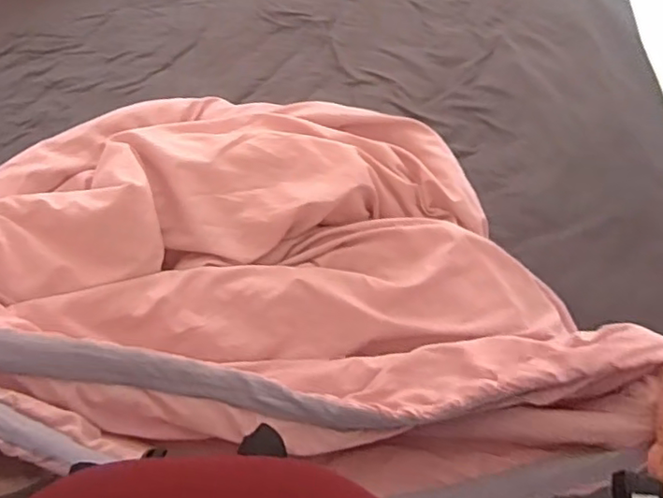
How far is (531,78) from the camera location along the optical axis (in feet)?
3.744

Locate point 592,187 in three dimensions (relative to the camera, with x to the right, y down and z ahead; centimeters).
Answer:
(43.5, -10.7, 107.0)

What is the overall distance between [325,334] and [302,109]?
372 mm

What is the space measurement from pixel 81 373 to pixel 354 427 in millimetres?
328

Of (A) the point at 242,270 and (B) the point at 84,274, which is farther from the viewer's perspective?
(A) the point at 242,270

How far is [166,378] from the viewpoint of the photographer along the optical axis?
27.83 inches

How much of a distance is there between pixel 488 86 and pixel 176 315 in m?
0.715

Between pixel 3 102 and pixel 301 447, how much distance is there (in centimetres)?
80.1

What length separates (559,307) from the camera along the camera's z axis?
91.1 centimetres

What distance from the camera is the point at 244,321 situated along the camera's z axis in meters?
0.839

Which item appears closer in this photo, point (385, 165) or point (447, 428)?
point (447, 428)

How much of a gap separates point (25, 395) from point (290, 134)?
1.684 ft

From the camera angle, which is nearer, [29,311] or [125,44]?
[29,311]

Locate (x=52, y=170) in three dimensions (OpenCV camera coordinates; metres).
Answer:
(-0.408, -0.114, 0.816)

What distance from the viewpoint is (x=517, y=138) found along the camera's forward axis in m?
1.118

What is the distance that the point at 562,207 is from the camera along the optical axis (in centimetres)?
105.9

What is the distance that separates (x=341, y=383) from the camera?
2.604 feet

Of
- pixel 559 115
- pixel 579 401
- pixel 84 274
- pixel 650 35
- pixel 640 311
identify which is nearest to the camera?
pixel 579 401

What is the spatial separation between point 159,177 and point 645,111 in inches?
33.66

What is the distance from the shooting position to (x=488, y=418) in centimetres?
73.3

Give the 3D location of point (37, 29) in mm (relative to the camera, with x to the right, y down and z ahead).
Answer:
(-564, -421, 1053)

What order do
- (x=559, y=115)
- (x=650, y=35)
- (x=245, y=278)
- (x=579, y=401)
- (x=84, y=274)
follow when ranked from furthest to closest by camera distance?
(x=650, y=35)
(x=559, y=115)
(x=245, y=278)
(x=84, y=274)
(x=579, y=401)

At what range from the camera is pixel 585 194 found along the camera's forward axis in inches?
42.06
